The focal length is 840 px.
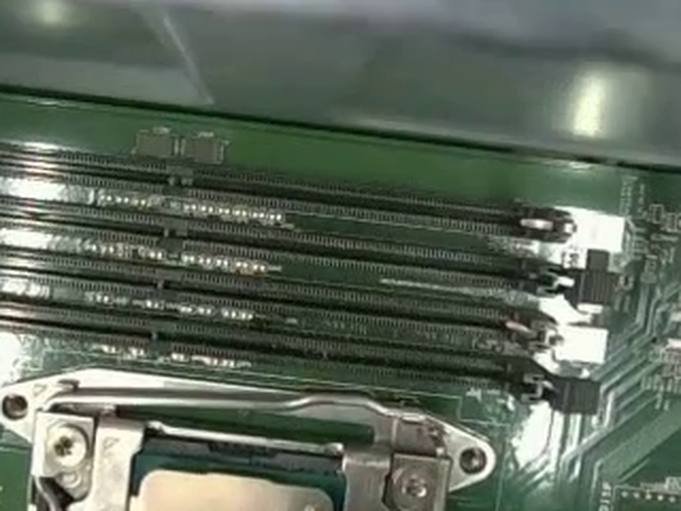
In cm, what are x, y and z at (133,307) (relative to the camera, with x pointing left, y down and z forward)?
(4.3, 1.1, 17.0)

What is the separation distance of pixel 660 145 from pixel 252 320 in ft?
0.276

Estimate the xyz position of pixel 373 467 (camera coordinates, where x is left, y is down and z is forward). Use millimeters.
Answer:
(-6, 43, 172)

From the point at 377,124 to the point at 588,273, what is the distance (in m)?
0.052

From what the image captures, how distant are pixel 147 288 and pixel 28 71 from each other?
0.160 ft

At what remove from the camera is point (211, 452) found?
0.171 meters

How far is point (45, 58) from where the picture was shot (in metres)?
0.146

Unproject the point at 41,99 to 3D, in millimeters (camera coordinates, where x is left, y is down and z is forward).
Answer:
(61, -32, 166)

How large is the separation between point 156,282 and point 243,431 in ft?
0.116

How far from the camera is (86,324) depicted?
6.67 inches

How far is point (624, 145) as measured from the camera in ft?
0.528

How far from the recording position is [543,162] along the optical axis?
17.2 cm

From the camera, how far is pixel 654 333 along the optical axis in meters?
0.181

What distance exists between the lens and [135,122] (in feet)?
0.548

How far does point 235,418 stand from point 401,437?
0.034m

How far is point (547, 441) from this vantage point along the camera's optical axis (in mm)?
181

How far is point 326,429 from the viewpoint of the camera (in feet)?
0.571
